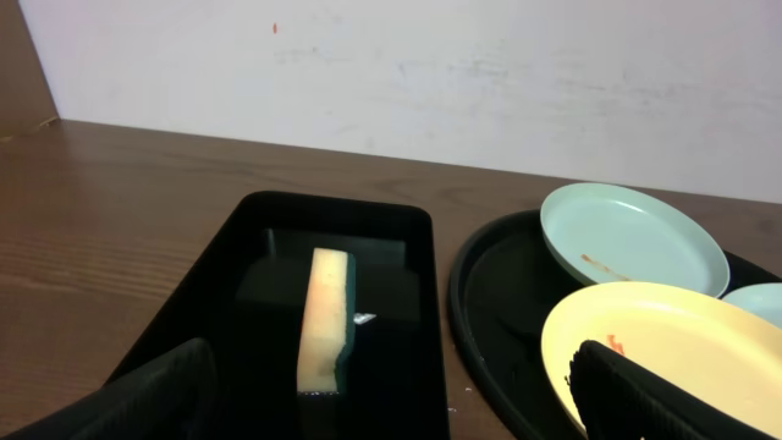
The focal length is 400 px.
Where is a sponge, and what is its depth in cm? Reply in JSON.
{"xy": [330, 306], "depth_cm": 25.7}
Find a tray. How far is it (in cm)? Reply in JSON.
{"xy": [508, 282], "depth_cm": 38.0}
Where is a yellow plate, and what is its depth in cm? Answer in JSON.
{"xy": [699, 341], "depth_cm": 30.2}
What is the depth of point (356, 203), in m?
0.40
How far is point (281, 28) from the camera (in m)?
0.52
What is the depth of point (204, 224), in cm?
41.8
